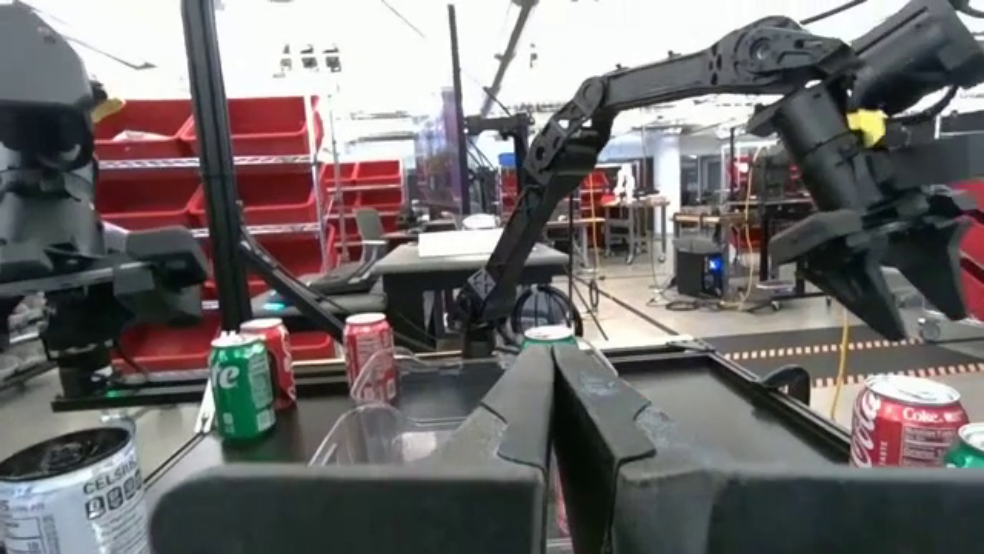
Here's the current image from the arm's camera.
### how much do we translate the arm in the plane perpendicular to the gripper's axis to target the silver can near (73, 508)
I need it in meters. A rough figure will do.
left: 0.22 m, then down: 0.14 m

### Please report the distance between the lens and the silver can near (73, 508). I need it in meters. A rough figure will do.
0.24 m

